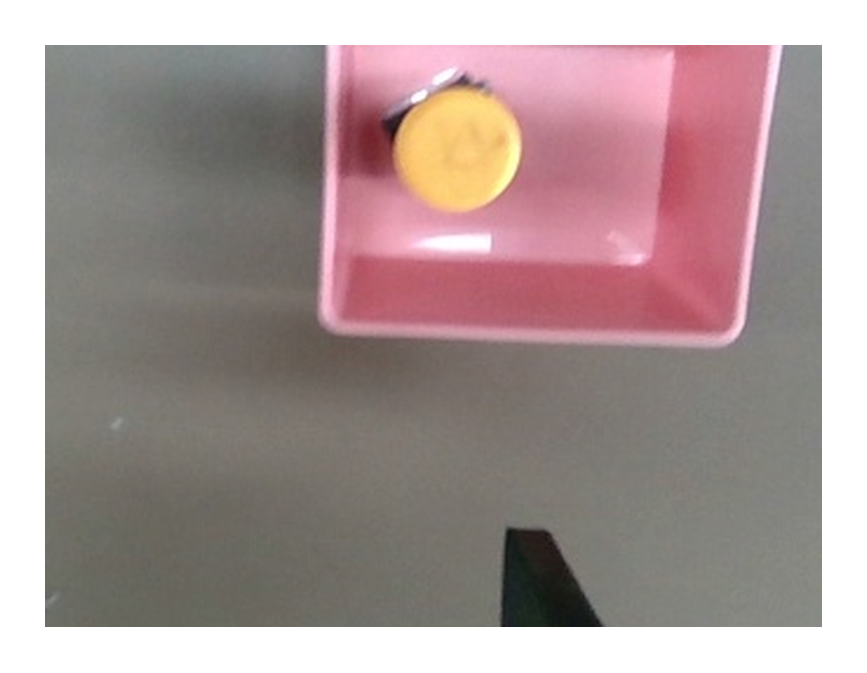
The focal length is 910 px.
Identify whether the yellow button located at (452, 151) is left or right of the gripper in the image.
From what I can see, right.

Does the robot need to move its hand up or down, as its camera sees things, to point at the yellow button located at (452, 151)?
Looks like up.

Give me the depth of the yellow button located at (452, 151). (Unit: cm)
Close to 28.6 centimeters.

